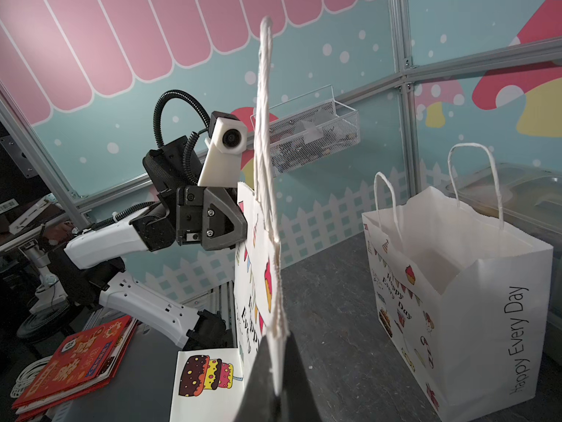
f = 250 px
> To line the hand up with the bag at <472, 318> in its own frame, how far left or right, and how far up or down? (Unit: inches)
right by 9.5, down by 6.2
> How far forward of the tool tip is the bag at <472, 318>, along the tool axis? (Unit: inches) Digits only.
6.3
